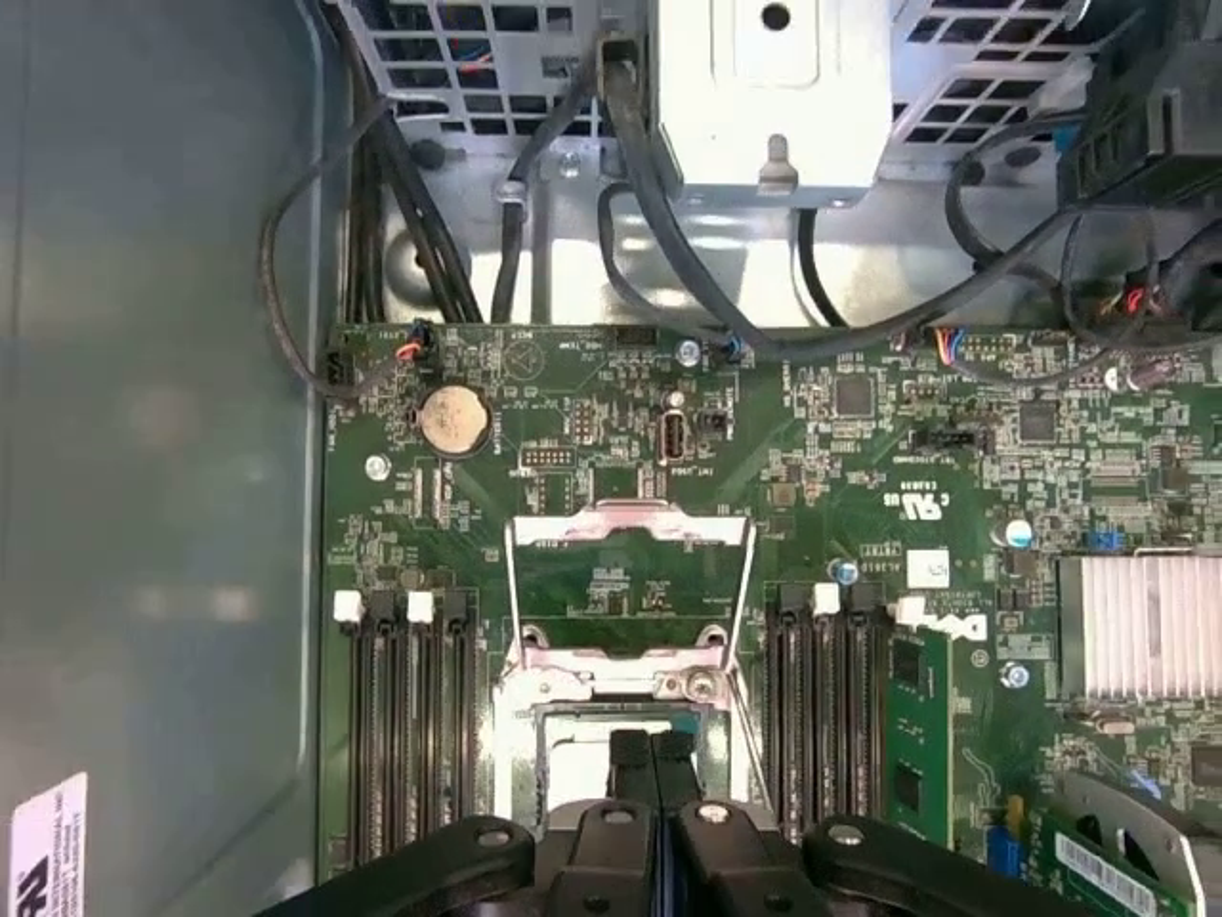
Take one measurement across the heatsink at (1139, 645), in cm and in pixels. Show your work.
Actual span ≈ 4.2 cm
Edge pixels: (1139, 556), (1139, 698)
Span in the image = 698 - 556 = 142 px
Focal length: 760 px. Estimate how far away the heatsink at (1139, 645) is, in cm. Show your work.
Distance from the camera = focal length · actual span / span in the image = 760 · 4.2 / 142 = 22.5 cm
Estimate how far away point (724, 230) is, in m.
0.250
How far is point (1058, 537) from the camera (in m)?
0.233
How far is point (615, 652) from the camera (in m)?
0.227
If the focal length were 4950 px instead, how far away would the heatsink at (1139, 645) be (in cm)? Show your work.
Distance from the camera = focal length · actual span / span in the image = 4950 · 4.2 / 142 = 146.4 cm
